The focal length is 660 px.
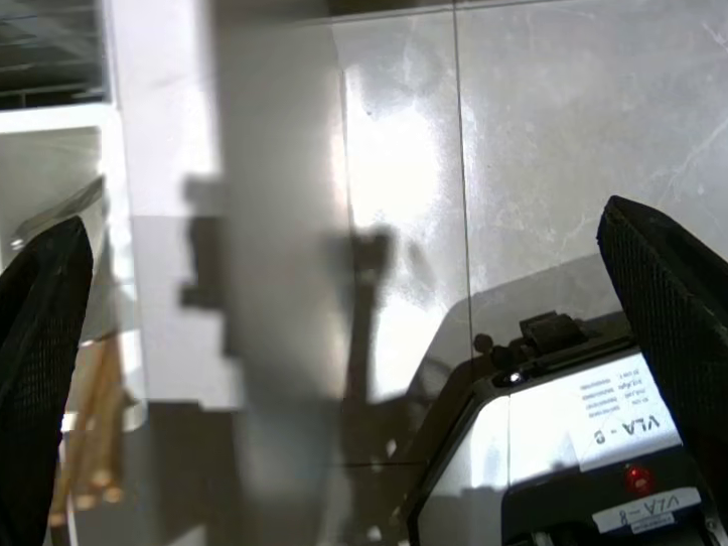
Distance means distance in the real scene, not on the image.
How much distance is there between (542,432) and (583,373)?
2.74 inches

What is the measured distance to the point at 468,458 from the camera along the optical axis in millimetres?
664

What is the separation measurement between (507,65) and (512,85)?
0.03m

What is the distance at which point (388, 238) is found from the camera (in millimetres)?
885

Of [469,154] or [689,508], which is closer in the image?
[689,508]

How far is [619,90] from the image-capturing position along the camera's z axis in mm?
872

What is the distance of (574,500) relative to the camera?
0.67 meters

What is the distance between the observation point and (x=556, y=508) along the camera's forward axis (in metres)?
0.67

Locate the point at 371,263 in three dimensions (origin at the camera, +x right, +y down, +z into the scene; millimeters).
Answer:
(5, -13, 889)

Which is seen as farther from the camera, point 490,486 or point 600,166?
point 600,166

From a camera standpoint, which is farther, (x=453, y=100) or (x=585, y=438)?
(x=453, y=100)

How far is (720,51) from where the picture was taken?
0.86 m

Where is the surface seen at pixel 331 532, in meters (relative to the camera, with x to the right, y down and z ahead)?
(-0.050, 0.372, 0.941)

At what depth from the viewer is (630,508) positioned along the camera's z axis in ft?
2.19

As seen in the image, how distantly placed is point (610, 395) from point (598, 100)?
408 mm

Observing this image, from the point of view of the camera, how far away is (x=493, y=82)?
869mm

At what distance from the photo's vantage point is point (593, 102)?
87.3 centimetres

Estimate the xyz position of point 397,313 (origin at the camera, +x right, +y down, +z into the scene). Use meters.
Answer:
(0.040, 0.055, 0.899)

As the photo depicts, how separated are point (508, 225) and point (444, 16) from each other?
28.2cm

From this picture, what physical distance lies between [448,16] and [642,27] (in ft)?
0.80

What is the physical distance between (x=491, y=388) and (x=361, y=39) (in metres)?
0.47
